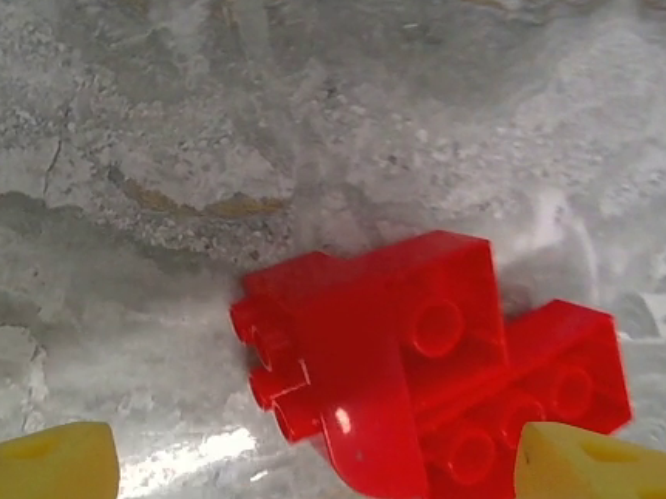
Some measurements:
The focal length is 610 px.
The 3D distance between pixel column 586, row 121 and pixel column 654, row 204 comes to 0.039 m.
The 3D distance between pixel column 39, row 433 and pixel column 312, row 2 comes to 0.101 m.
The 3D distance between pixel column 340, row 437 and pixel column 292, row 365 comes to 0.016 m.
The nearer to the camera, of pixel column 594, row 436 and pixel column 292, row 365, is pixel column 594, row 436.
Of pixel column 312, row 2 and pixel column 654, row 204, the shallower in depth is pixel column 312, row 2.
Looking through the camera, pixel column 586, row 121 is about 0.171 m away.
For pixel column 340, row 437 versus pixel column 39, row 433, the deeper object is pixel column 340, row 437.
